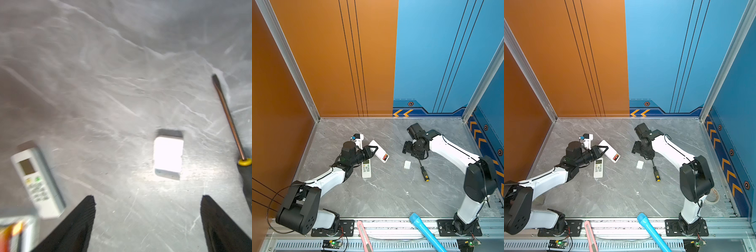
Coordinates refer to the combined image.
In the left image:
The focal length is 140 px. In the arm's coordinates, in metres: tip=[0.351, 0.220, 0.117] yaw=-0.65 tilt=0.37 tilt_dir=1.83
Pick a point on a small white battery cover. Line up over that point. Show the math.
Small white battery cover: pixel (167, 156)
Where the gripper would land: (167, 144)
Error right in the picture ≈ 0.001 m
Error up in the picture ≈ -0.017 m
Picture right, in the arm's axes = (cos(yaw), sin(yaw)) = (cos(-0.65), sin(-0.65)) = (0.796, -0.605)
Picture up, in the arm's axes = (-sin(yaw), cos(yaw)) = (0.605, 0.796)
Move = error right * picture right + error up * picture up = 0.001 * (0.796, -0.605) + (-0.017) * (0.605, 0.796) = (-0.009, -0.014) m
Target = tip + move = (0.351, 0.220) + (-0.009, -0.014) = (0.342, 0.206) m
Distance to move = sqrt((-0.009)^2 + (-0.014)^2) = 0.017 m
Already lined up (within 0.02 m)? 0.017 < 0.02, so yes
